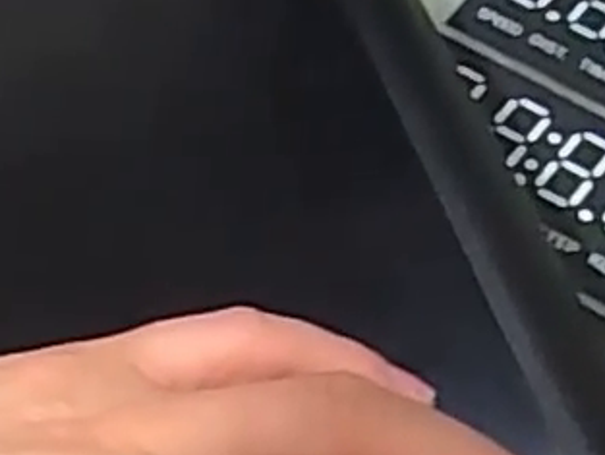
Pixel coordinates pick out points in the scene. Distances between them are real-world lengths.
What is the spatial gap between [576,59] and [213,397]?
181 mm

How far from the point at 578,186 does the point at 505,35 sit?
0.05 metres

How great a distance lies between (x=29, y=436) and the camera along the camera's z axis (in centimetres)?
18.6

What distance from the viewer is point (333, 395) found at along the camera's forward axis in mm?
189

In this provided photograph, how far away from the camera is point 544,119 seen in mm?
319

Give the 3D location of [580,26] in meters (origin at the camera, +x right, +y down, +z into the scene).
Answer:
(0.077, -0.056, 0.338)

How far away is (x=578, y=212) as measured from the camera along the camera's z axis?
305 millimetres

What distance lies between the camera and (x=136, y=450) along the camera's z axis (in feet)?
0.60

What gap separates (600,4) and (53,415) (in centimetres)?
21.4

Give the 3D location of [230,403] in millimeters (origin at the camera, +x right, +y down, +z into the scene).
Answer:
(-11, 27, 190)

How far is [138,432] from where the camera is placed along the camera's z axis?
0.613ft

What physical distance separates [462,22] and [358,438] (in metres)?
0.18

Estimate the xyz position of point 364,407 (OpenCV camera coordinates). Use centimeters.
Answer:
(0.9, 2.7, 18.8)

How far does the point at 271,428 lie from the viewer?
186 millimetres

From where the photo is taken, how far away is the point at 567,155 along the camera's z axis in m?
0.31

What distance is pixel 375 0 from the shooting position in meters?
0.28
